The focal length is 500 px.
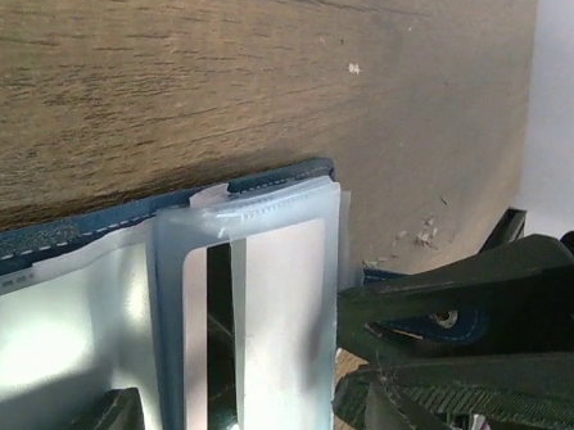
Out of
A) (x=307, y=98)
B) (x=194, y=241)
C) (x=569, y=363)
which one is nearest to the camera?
(x=194, y=241)

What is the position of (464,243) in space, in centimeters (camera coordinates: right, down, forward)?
(12.7, 2.1, 37.2)

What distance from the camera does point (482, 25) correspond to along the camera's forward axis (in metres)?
0.343

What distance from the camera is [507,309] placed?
0.532 ft

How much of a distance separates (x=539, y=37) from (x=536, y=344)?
0.531m

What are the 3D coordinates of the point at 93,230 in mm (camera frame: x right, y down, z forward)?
(-34, 3, 86)

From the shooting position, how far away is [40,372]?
0.241 feet

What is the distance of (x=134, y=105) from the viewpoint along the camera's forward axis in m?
0.095

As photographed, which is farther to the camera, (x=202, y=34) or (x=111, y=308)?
(x=202, y=34)

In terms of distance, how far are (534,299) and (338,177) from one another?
0.073 meters

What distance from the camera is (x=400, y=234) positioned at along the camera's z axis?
243 millimetres

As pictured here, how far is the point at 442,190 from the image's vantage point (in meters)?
0.303

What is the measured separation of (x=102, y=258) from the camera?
8.4 centimetres

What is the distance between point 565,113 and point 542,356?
1.847ft

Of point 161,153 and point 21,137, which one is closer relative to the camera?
point 21,137

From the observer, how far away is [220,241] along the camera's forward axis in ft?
0.326

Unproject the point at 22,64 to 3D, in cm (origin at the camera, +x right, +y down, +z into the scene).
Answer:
(-4.1, -2.3, 7.5)

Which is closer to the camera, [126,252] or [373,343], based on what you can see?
[126,252]

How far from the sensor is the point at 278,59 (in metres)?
0.137

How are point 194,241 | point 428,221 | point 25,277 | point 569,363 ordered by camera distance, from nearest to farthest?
point 25,277 → point 194,241 → point 569,363 → point 428,221

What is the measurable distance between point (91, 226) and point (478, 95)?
328 mm

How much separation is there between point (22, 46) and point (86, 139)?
0.058 ft

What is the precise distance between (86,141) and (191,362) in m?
0.046
